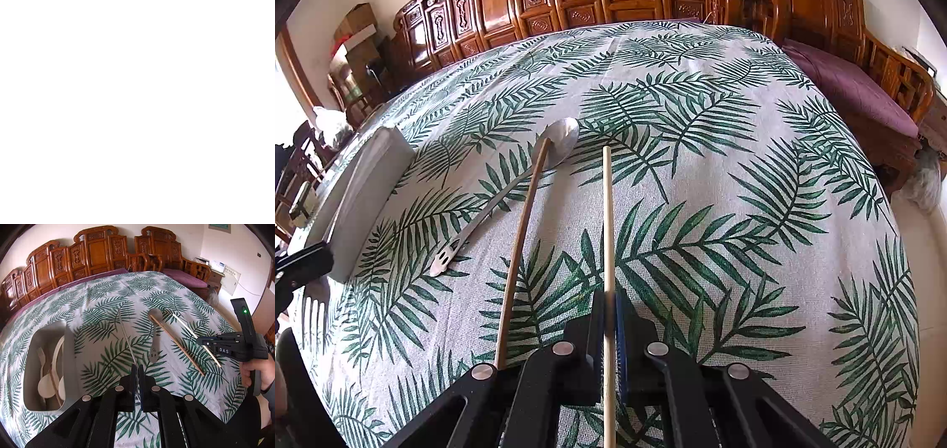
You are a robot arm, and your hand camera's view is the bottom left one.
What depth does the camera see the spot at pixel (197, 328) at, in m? 0.278
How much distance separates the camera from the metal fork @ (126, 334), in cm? 25.6
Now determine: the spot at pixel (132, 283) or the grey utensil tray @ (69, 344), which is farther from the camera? spot at pixel (132, 283)
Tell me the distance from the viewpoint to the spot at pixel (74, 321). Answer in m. 0.285
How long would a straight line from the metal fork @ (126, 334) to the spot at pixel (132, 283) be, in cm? 34.4
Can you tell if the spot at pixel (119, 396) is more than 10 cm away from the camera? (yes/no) No
